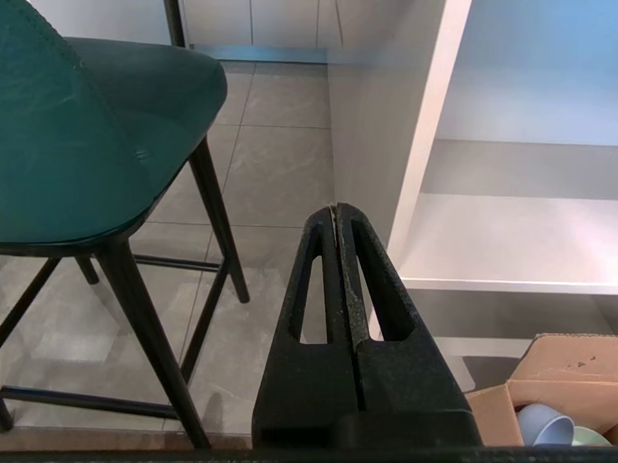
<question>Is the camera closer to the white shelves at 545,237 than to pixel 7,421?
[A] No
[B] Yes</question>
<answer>B</answer>
